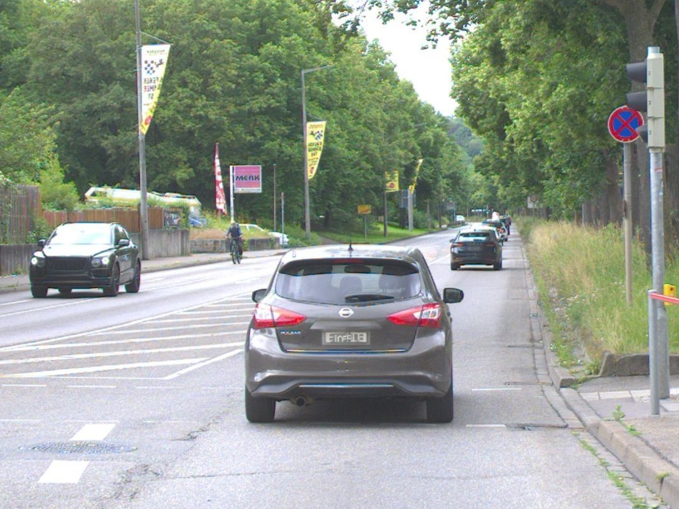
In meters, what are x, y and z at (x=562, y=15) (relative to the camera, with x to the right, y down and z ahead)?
(4.56, -4.84, 44.41)

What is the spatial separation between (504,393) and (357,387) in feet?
17.7

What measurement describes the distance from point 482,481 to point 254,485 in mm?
1540

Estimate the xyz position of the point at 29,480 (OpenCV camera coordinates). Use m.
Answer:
(-2.02, 1.46, 14.24)

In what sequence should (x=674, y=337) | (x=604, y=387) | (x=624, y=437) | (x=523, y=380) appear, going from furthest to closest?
(x=523, y=380) > (x=604, y=387) > (x=674, y=337) > (x=624, y=437)

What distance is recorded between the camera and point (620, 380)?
22142mm

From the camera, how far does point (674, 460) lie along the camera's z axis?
14633 mm

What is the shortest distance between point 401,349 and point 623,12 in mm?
24463

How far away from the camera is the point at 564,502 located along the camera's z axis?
13.3 m

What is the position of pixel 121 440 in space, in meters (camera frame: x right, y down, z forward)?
(-1.71, 1.46, 17.24)

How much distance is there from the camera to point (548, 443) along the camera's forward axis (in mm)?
17066

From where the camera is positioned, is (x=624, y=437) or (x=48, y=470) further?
(x=624, y=437)

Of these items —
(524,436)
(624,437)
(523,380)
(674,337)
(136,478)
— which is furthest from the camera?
(523,380)

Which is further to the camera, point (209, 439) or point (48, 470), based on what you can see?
point (209, 439)

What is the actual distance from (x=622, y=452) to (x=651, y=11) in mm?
20445

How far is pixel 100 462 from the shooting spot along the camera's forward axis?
15624mm

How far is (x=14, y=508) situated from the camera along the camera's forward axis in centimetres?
1273

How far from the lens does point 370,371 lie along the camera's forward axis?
17.3 m

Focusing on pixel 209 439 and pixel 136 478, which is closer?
pixel 136 478

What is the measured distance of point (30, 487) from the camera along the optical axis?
546 inches

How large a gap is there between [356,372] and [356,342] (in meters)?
0.24

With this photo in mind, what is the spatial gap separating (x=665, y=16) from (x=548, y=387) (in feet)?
45.2

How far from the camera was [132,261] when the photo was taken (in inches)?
2030
